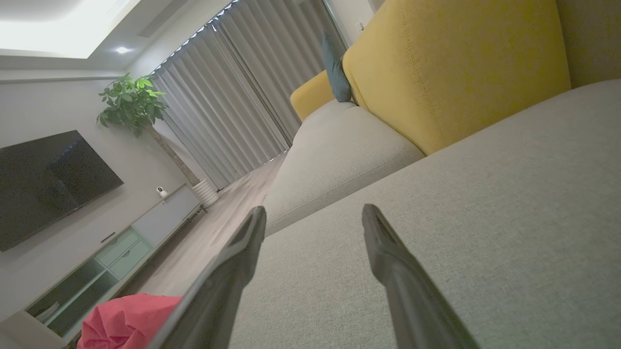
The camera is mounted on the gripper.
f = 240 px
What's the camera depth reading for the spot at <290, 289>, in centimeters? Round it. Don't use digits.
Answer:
Thirty-two centimetres.
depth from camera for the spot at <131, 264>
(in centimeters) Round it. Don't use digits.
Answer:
Two hundred ten centimetres.
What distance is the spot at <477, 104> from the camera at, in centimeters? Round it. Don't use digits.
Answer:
Forty-nine centimetres.
